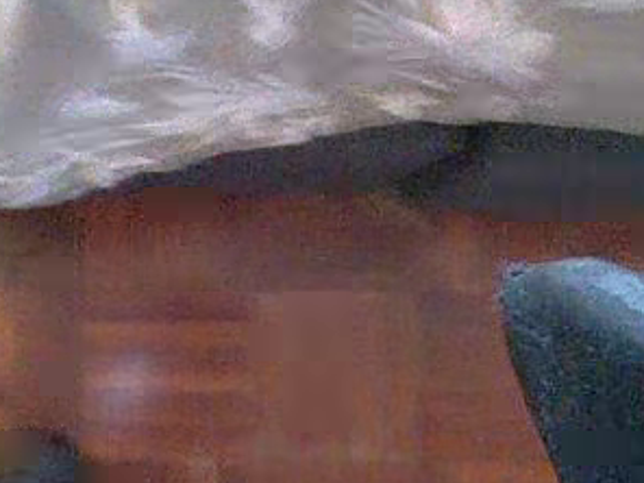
Operator: Can you tell how far the spot at x=307, y=333 is from the camera? Answer in centimetres.
Robot: 70.8
Operator: From this vantage point, how far off is the spot at x=1, y=27? Answer in centimetres.
Robot: 28.7
Operator: Work out how far the spot at x=90, y=144 is from the camera's viewpoint. Answer in centimetres.
Robot: 36.9
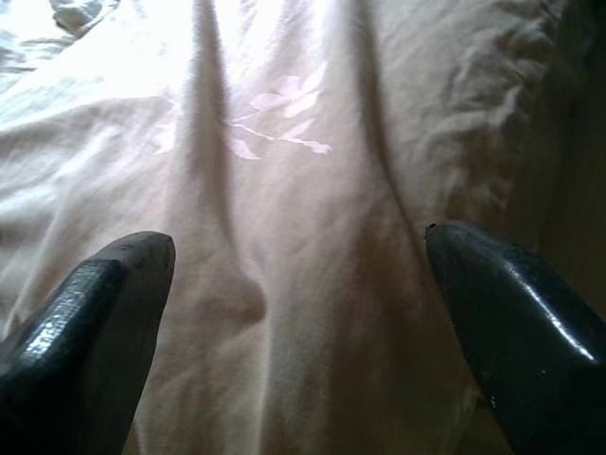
Operator: Can you tell how far the spot at x=508, y=148 is from the camera? Answer in centimetres.
Robot: 16.5
Operator: From this vantage point, how far off is the spot at x=321, y=24? Answer in centimetres.
Robot: 20.1
Operator: Work out how far the spot at x=84, y=76 is from the camera's viewpoint. Answer in centimetres.
Robot: 23.9
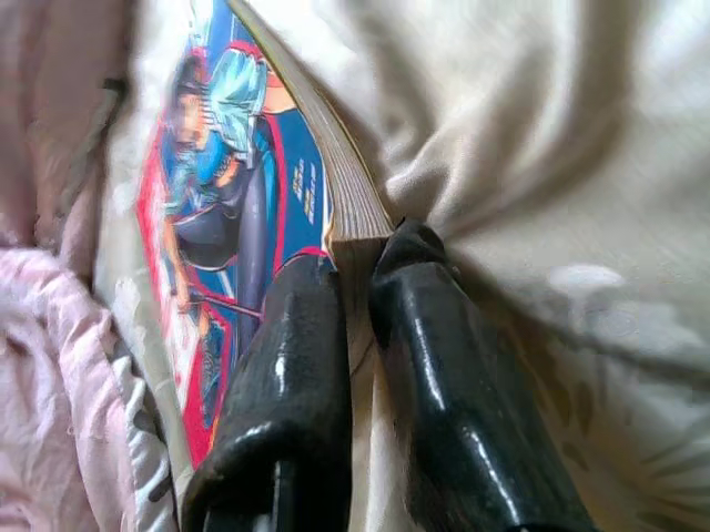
Operator: Can you tell how far the spot at x=271, y=208 is from the camera? Answer in centimetres.
Robot: 13.2
Operator: From this vantage point, how far off is the spot at x=234, y=329? Answer in centimetres.
Robot: 14.8
Operator: Work out how far the spot at x=467, y=213 is from the camera's viewpoint. Answer in centimetres.
Robot: 8.6
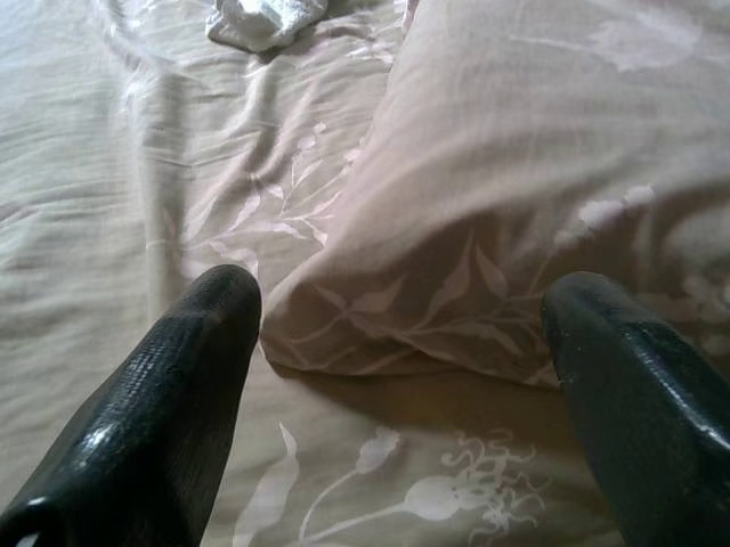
Operator: Can you tell how far the spot at x=514, y=25 is from the camera? Answer in centimetres.
Robot: 26.6
Operator: From this vantage point, how far off is the spot at x=454, y=295? Answer in centimetres.
Robot: 21.3
Operator: Work out how far the spot at x=355, y=250 is from the camera's viewpoint. Answer in centimetres.
Robot: 21.3
